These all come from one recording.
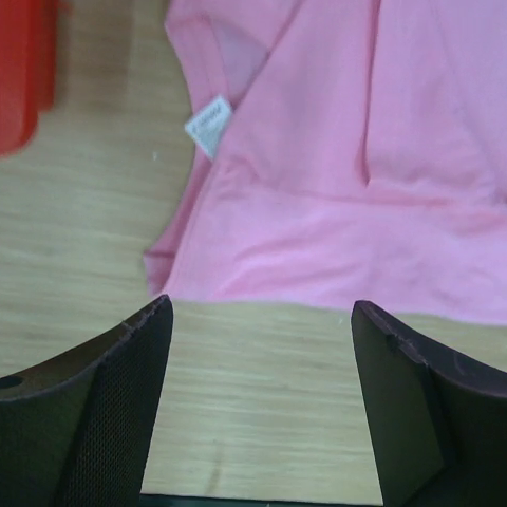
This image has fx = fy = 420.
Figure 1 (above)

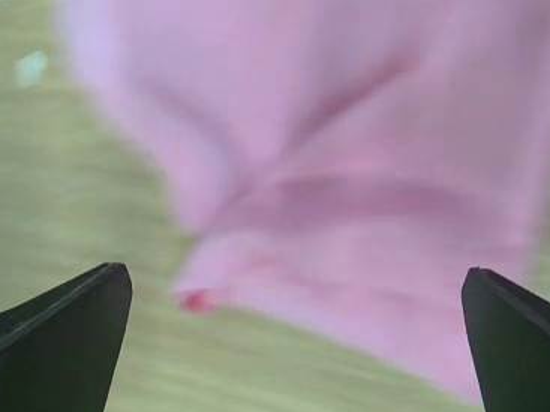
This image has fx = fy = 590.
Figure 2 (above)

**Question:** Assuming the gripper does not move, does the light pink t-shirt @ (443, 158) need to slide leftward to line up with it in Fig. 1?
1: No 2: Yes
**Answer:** 2

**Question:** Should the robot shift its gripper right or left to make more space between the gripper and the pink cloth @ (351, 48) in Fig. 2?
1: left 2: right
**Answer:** 1

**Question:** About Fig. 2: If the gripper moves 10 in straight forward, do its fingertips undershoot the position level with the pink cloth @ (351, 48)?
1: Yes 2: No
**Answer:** 2

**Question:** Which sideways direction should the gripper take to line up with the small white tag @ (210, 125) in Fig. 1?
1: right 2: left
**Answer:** 2

